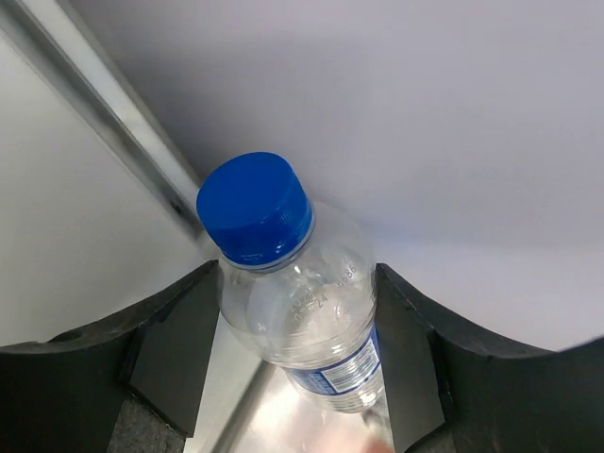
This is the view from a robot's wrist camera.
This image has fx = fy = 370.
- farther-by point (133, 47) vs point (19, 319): 1.3 in
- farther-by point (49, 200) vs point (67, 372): 3.0 in
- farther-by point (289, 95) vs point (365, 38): 1.1 in
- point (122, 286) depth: 5.4 in
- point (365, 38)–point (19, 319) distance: 5.1 in
